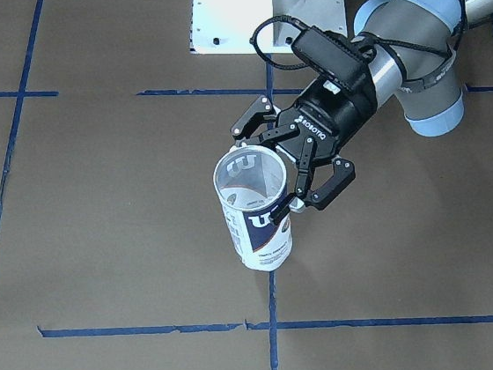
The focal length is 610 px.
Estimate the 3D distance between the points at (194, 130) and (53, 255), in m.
0.286
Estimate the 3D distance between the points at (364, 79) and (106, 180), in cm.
45.3
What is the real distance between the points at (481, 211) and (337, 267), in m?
0.241
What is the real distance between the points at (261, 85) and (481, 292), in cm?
48.7
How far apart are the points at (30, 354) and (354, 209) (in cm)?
49.3
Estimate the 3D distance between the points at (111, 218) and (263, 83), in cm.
33.5
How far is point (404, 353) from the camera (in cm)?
82.9
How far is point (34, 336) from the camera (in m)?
0.814
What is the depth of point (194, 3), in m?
1.058
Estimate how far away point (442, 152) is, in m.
0.964
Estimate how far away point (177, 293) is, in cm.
84.8
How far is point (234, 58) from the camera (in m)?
1.020
